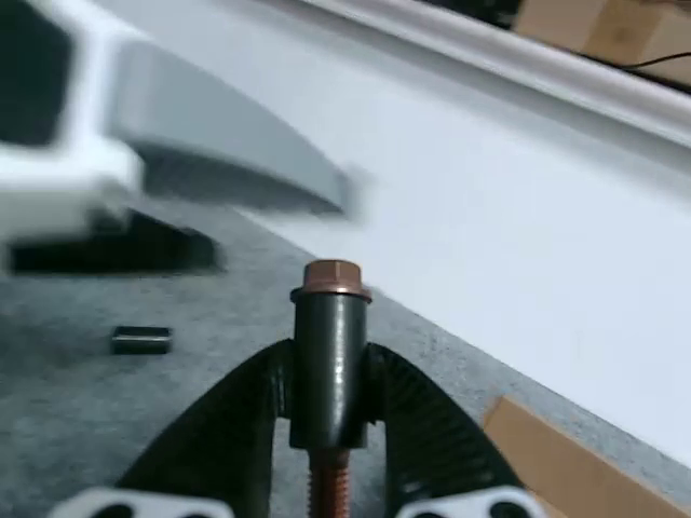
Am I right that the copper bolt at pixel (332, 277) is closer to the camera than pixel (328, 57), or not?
Yes.
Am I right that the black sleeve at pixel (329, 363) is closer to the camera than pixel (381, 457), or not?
Yes.
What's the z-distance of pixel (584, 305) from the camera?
About 43.5 cm from the camera.
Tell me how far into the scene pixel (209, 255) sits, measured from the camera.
It's roughly 14.7 cm from the lens.
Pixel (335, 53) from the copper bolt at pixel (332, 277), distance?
42.1 cm
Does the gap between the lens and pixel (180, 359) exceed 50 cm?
No.
